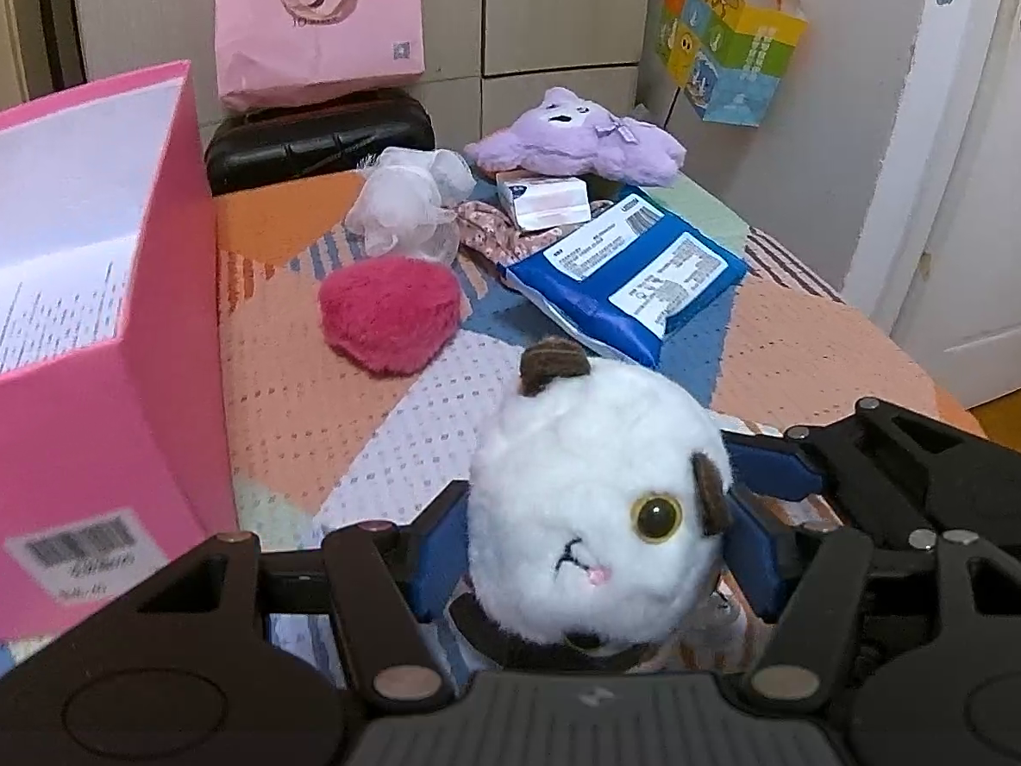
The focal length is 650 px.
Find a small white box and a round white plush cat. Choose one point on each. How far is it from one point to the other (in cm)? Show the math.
Small white box: at (541, 199), depth ≈ 33.7 cm
Round white plush cat: at (598, 517), depth ≈ 12.8 cm
Gap in the image plane ≈ 11.6 cm
Depth gap = 33.7 - 12.8 = 20.9 cm
Straight-line distance = sqrt(gap in the image plane^2 + depth gap^2) = sqrt(11.6^2 + 20.9^2) = 23.9 cm
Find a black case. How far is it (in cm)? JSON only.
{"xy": [317, 146], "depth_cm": 82.1}
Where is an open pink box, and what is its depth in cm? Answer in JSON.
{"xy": [50, 331], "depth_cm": 26.4}
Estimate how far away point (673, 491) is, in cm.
13.3
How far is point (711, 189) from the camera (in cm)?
114.3
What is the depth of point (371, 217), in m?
0.303
